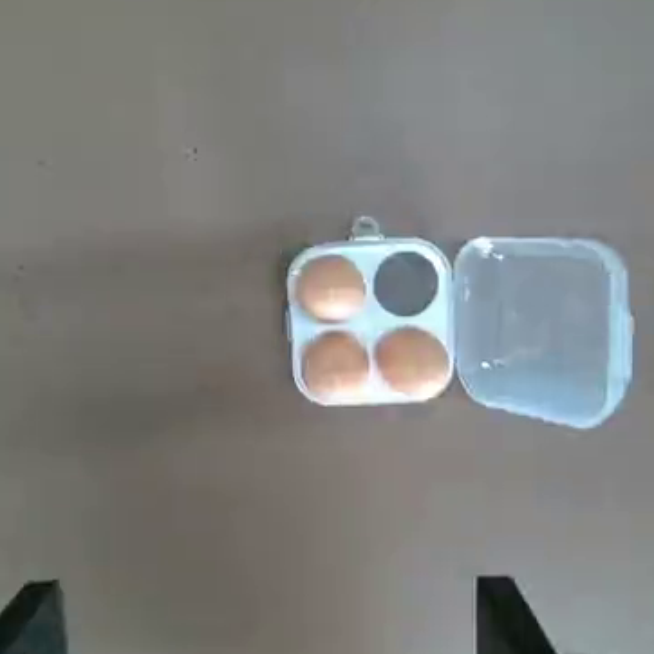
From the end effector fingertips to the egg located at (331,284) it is 29.0 cm.
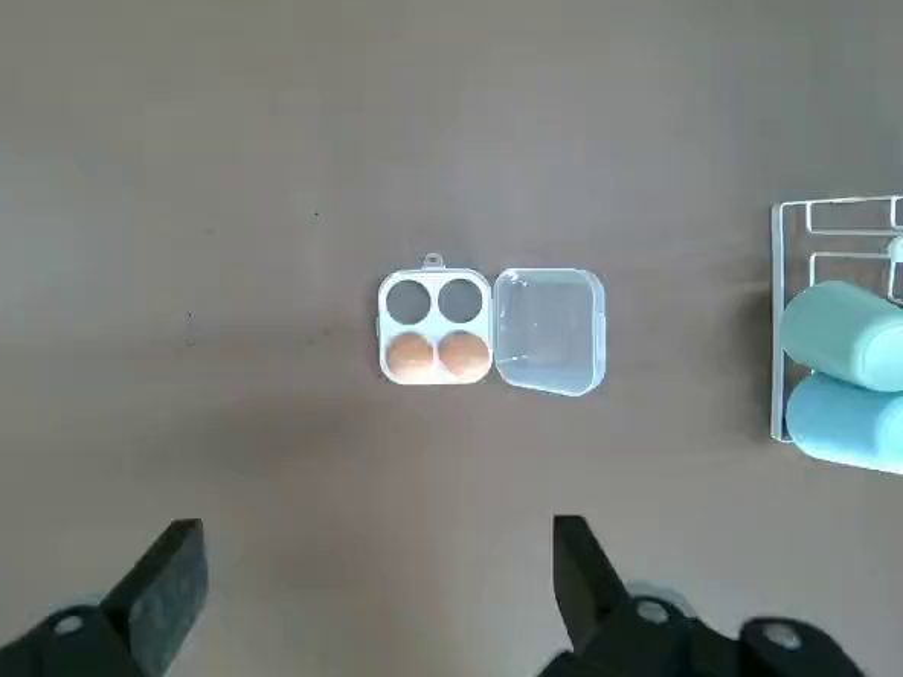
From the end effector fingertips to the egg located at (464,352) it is 37.1 cm.
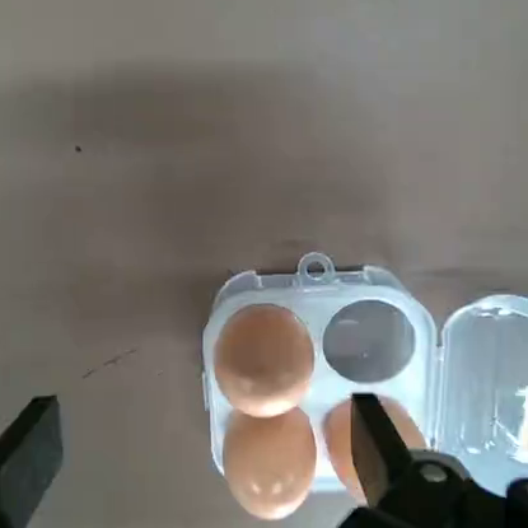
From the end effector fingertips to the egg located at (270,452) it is 7.8 cm.
